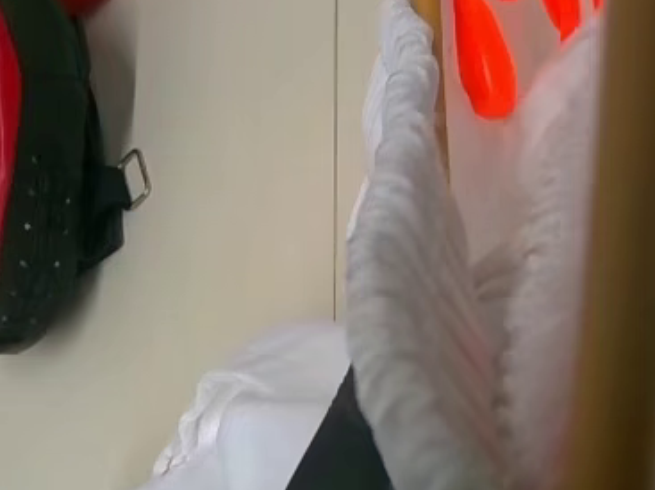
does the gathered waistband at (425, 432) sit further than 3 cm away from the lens Yes.
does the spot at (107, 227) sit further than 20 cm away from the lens Yes.
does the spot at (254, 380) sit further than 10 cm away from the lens Yes.
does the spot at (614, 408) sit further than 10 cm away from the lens No.
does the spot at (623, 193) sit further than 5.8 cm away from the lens Yes.
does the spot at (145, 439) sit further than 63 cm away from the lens No.
